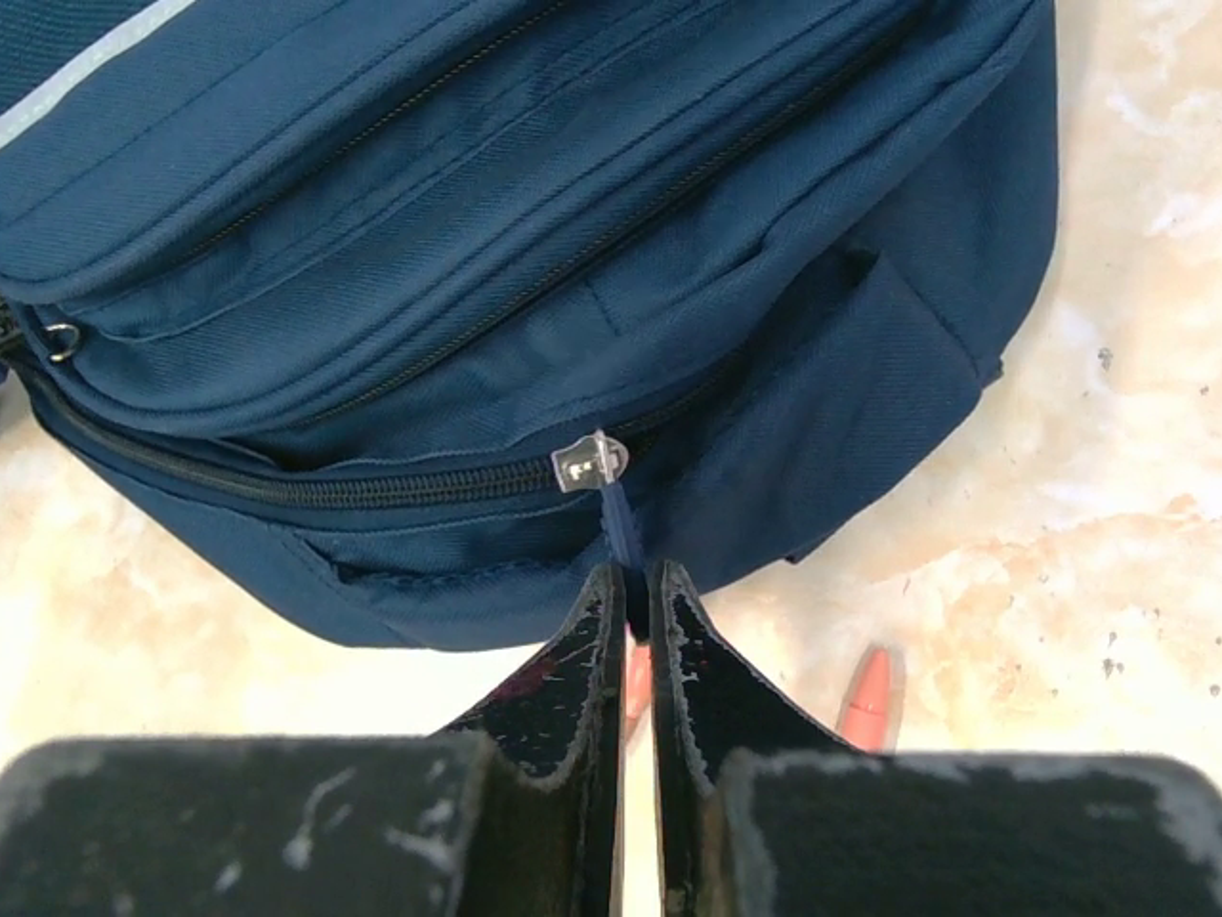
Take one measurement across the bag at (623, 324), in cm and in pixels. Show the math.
Actual size: about 24.6 cm
Edges: (20, 324), (1016, 324)
Size in pixels = 1016 - 20 = 996 px
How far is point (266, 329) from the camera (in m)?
0.175
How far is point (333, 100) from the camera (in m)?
0.159
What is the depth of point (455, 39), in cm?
15.7
